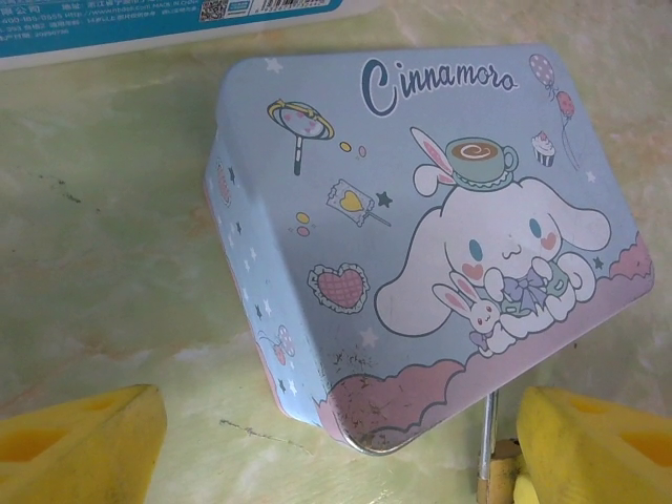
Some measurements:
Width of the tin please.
0.128 meters
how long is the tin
0.183 meters
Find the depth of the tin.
0.142 meters
